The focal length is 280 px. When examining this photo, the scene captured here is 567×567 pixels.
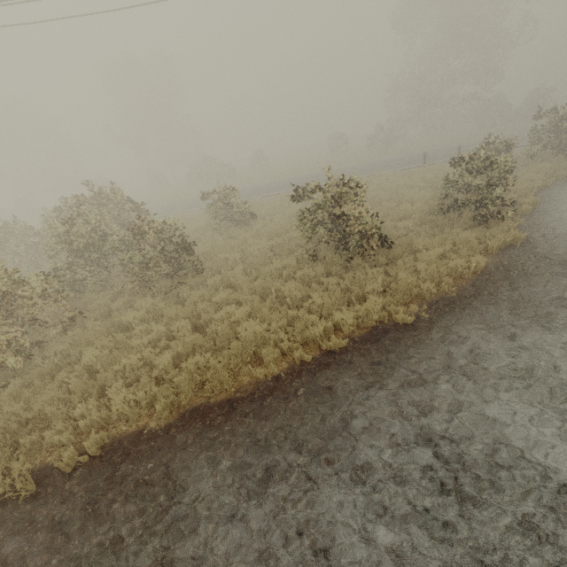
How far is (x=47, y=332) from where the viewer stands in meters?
8.05

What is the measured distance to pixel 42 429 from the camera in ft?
18.5

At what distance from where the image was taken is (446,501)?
3.55 metres

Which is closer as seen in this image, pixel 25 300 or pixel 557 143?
pixel 25 300

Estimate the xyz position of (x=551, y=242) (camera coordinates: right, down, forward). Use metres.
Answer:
(8.08, -1.24, 8.55)

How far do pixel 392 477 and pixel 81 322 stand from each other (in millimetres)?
9266

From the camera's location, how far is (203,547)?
357 centimetres

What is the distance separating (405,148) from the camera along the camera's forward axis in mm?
30828

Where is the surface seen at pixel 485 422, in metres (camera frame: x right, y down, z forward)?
(3.07, 2.11, 4.31)

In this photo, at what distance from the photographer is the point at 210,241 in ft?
45.4

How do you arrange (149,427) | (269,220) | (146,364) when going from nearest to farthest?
1. (149,427)
2. (146,364)
3. (269,220)

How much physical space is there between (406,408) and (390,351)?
134 cm

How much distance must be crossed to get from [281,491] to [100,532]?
2539 mm

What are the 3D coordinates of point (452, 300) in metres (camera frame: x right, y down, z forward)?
(4.11, 0.42, 6.91)

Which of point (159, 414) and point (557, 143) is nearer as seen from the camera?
point (159, 414)

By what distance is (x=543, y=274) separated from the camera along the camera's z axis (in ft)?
23.7

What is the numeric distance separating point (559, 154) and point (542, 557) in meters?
19.6

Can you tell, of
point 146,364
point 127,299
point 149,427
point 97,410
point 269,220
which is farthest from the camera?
point 269,220

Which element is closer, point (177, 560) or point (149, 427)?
point (177, 560)

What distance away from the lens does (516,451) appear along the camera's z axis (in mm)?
3904

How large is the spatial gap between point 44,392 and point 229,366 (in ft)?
13.6
